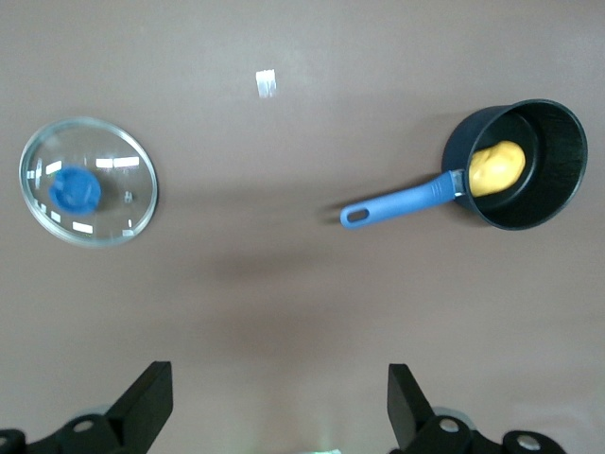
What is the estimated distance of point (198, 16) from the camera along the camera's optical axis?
45.5 cm

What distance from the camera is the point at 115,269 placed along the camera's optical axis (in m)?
0.530

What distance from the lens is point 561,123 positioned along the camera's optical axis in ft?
1.602

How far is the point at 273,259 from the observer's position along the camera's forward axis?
55.4 cm

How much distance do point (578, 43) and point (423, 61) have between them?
228 mm

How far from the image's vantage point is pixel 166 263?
53.7 cm

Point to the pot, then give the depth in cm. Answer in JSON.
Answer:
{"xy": [553, 184], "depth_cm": 53.4}

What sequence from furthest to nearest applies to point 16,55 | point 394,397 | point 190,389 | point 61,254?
point 190,389, point 61,254, point 16,55, point 394,397

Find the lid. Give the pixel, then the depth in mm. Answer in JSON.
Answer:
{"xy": [113, 203], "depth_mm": 504}

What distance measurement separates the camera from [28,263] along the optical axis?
513mm

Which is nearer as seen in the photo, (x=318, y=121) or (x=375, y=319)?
(x=318, y=121)

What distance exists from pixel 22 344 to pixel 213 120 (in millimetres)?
442

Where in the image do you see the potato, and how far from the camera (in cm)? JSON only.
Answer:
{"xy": [496, 169], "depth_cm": 50.2}

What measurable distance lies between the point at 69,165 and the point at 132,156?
84 mm

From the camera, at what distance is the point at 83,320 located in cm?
54.6

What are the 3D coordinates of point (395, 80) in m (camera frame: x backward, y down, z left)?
(-0.504, -0.207, -0.124)

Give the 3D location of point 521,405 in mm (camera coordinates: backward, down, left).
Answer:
(-693, 332, -412)

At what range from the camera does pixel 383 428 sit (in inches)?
26.35

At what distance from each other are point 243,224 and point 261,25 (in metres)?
0.265

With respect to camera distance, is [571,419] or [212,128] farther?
[571,419]
